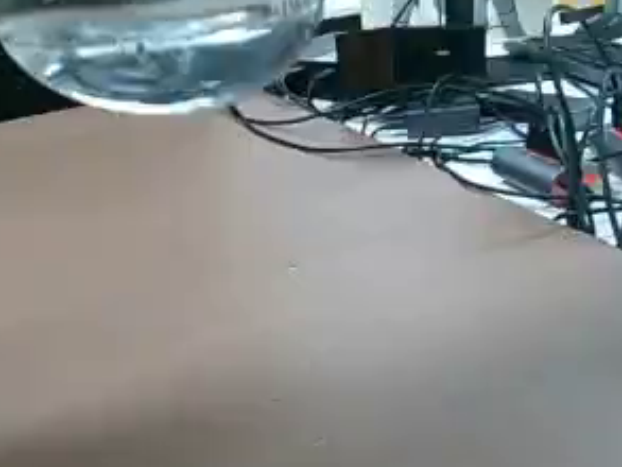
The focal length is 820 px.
Question: Could you estimate how far pixel column 18, row 128 is from the camera? Round it. Don't use digits.
Answer: one hundred twenty-one centimetres

Question: Looking at this photo, would you say pixel column 102, row 211 is nearer to the camera than pixel column 506, row 287?
Answer: no

Question: Okay, pixel column 344, row 434 versus pixel column 595, row 147: which one's closer to the camera?
Answer: pixel column 344, row 434

Question: What depth does the camera see pixel column 557, row 156 at? Round it. Don't use digits.
Answer: seventy-four centimetres

Question: please estimate depth for pixel column 105, row 90
Round it. Don't use digits.
Answer: twenty-two centimetres

